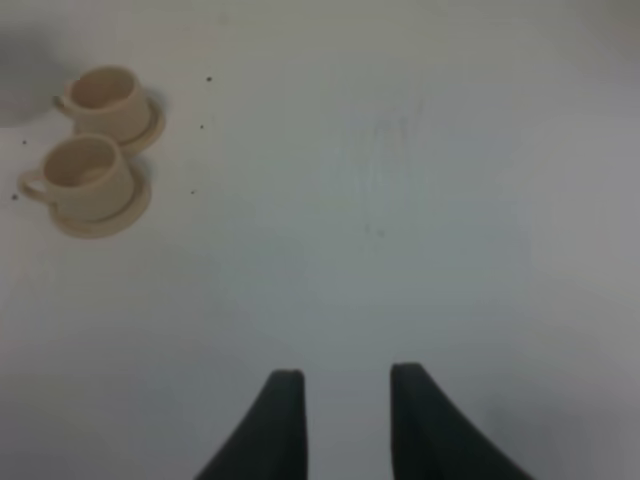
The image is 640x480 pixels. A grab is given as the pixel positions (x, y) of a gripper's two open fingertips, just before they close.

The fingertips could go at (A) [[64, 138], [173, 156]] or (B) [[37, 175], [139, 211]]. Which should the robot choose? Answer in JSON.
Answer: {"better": "B", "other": "slips"}

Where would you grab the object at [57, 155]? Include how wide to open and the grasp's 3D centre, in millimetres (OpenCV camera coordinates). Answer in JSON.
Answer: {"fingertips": [[37, 208], [143, 168]], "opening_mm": 77, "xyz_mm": [-166, -38, 442]}

